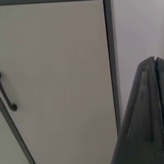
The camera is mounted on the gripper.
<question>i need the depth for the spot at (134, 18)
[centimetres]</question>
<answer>73.7</answer>
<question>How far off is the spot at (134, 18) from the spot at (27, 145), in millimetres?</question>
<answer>464</answer>
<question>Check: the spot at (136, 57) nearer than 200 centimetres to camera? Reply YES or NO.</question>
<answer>YES</answer>
